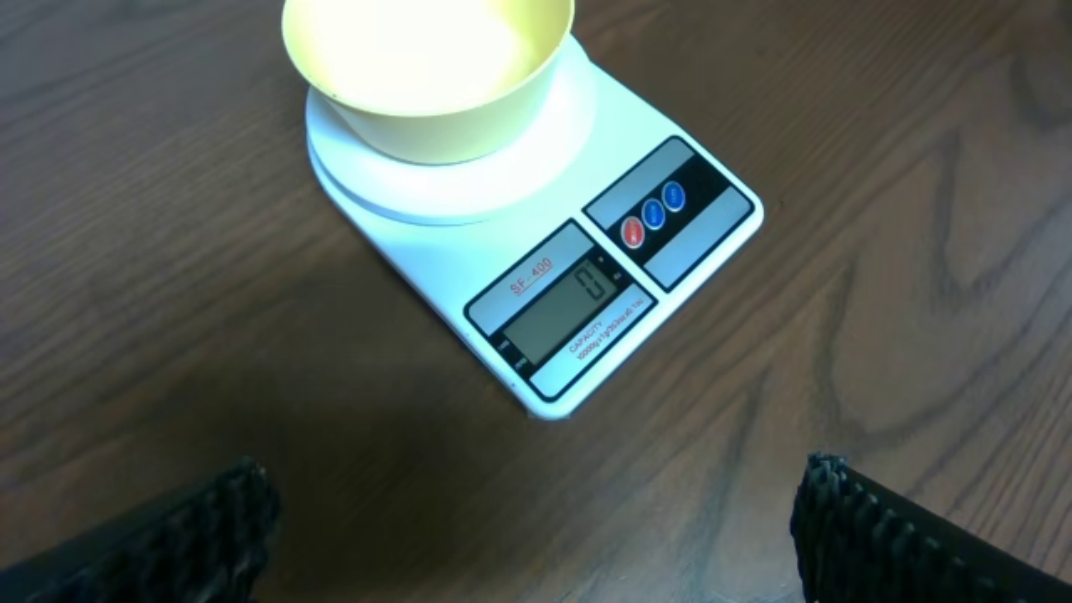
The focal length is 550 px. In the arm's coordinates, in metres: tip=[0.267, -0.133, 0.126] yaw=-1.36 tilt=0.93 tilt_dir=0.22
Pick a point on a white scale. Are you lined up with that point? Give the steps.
White scale: pixel (556, 240)
Where the gripper would land if it went straight down: (540, 540)
Offset right in the image ~ 0.006 m
Offset up in the image ~ 0.123 m
Image right, in the arm's axes = (cos(yaw), sin(yaw)) = (cos(-1.36), sin(-1.36)) = (0.209, -0.978)
Image up, in the arm's axes = (-sin(yaw), cos(yaw)) = (0.978, 0.209)
Move = offset right * image right + offset up * image up = 0.006 * (0.209, -0.978) + 0.123 * (0.978, 0.209) = (0.122, 0.020) m
New position = tip + move = (0.267, -0.133) + (0.122, 0.020) = (0.389, -0.113) m
Length of the move = sqrt(0.122**2 + 0.020**2) = 0.124 m
Lined up (within 0.02 m)? 0.124 >= 0.02, so no
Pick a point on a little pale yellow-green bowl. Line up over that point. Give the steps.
Little pale yellow-green bowl: pixel (429, 69)
Where the gripper would land if it went straight down: (540, 540)
Offset right in the image ~ -0.053 m
Offset up in the image ~ 0.197 m
Image right, in the arm's axes = (cos(yaw), sin(yaw)) = (cos(-1.36), sin(-1.36)) = (0.209, -0.978)
Image up, in the arm's axes = (-sin(yaw), cos(yaw)) = (0.978, 0.209)
Move = offset right * image right + offset up * image up = -0.053 * (0.209, -0.978) + 0.197 * (0.978, 0.209) = (0.182, 0.093) m
New position = tip + move = (0.267, -0.133) + (0.182, 0.093) = (0.449, -0.040) m
Length of the move = sqrt(0.182**2 + 0.093**2) = 0.204 m
Lined up before the move (within 0.02 m)? 0.204 >= 0.02, so no
